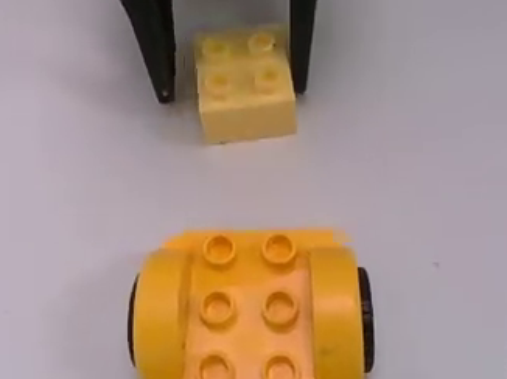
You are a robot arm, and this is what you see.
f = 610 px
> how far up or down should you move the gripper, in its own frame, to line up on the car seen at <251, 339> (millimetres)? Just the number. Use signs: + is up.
-42
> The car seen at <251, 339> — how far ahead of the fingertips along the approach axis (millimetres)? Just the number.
42
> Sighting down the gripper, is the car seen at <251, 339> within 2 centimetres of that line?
No
